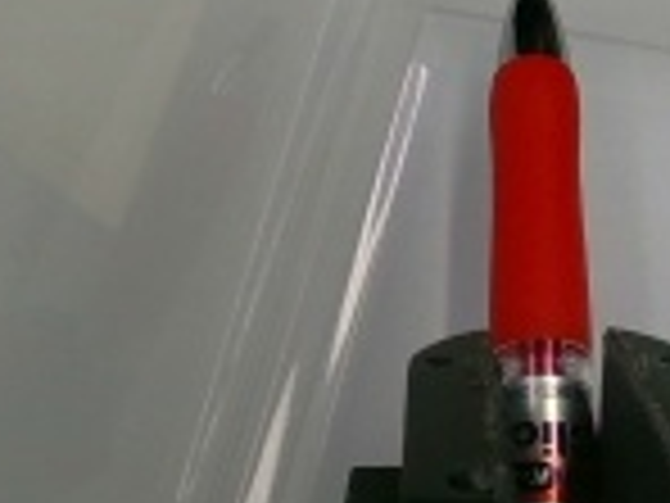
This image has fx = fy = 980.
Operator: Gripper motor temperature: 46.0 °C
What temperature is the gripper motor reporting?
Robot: The gripper motor is reporting 46.0 °C.
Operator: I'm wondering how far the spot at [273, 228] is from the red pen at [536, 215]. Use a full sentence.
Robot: The Euclidean distance from the red pen at [536, 215] to the spot at [273, 228] measures 2.2 in.
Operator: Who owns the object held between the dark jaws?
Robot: I can't tell who owns it from a photo.
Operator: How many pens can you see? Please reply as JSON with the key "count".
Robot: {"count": 1}
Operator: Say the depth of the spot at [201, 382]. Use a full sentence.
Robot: The camera sees the spot at [201, 382] at a depth of 5.4 in.
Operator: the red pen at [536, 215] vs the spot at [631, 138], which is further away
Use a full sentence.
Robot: Between the red pen at [536, 215] and the spot at [631, 138], the greater distance from the camera belongs to the spot at [631, 138].
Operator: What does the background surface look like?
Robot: A plain, pale grey surface
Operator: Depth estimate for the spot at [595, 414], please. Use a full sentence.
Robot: Seen from the camera, the spot at [595, 414] lies at a depth of 3.7 in.
